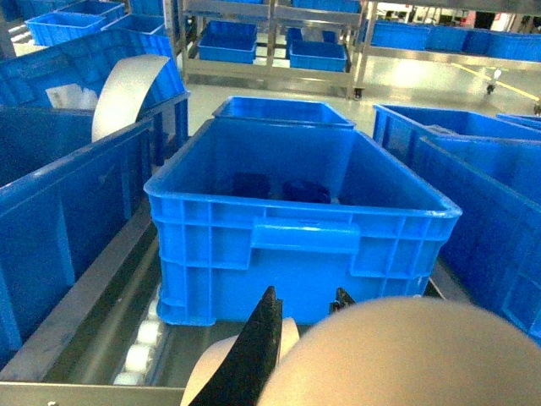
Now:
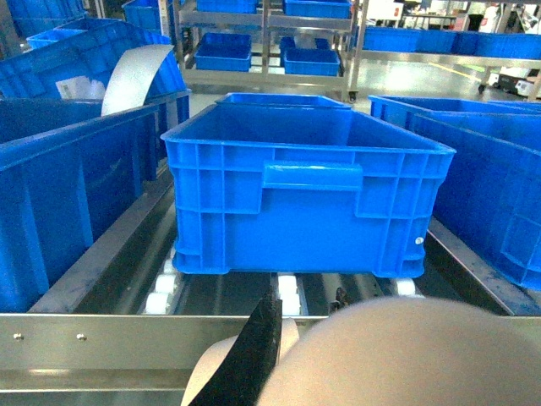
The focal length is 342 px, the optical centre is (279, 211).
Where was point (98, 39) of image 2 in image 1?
[90, 46]
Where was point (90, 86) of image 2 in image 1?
[82, 95]
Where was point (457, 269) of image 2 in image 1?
hidden
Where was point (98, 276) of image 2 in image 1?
[76, 328]
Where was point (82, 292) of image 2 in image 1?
[56, 351]
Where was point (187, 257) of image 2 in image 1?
[171, 307]
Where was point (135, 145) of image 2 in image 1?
[125, 164]
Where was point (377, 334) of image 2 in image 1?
on the gripper
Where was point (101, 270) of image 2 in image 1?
[80, 319]
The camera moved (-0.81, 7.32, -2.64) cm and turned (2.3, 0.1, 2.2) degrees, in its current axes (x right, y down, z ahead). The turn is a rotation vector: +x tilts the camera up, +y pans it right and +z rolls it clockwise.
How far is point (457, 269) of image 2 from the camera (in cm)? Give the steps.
In image 1: hidden, so can't triangulate
Depth: about 44.1 cm
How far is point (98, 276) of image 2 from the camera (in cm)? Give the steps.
In image 1: (76, 328)
Lens distortion: small
With the camera's turn undone = (76, 328) rotated by (-2.3, -0.1, -2.2) degrees = (77, 352)
Parallax in y = 352 - 276 = 76 px
Pixels from centre = 352 - 211 = 141 px
Depth = (focal length * move down - pixels from centre * move ahead) / parallax = (342 * 7.32 - 141 * (-2.64)) / 76 = (2503.44 - (-372.24)) / 76 = 2875.68 / 76 = 37.8 cm
